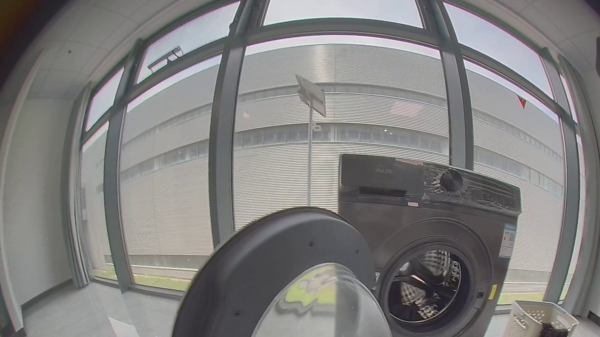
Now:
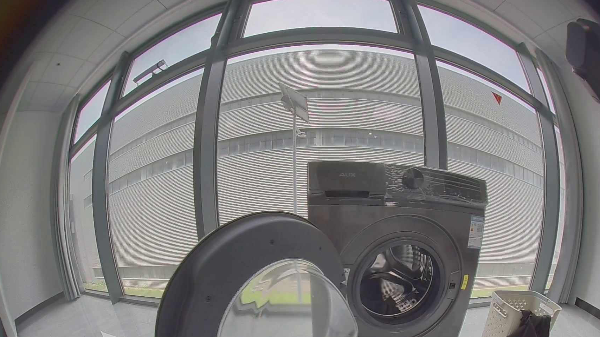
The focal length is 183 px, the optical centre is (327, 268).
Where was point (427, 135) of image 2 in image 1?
[453, 136]
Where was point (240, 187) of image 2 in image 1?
[257, 180]
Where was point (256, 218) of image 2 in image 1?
[293, 214]
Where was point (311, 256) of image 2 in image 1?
[347, 260]
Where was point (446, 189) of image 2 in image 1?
[483, 194]
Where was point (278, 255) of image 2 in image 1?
[317, 258]
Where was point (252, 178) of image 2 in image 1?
[269, 171]
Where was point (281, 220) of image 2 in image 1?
[321, 218]
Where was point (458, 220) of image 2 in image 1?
[492, 227]
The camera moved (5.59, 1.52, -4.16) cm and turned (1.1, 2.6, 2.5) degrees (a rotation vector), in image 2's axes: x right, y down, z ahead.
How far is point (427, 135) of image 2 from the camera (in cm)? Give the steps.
Match in image 1: (453, 136)
Lens distortion: too large to triangulate
Depth ≈ 93.2 cm
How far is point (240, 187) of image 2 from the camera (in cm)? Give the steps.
Match in image 1: (257, 180)
Lens distortion: too large to triangulate
Depth ≈ 110.6 cm
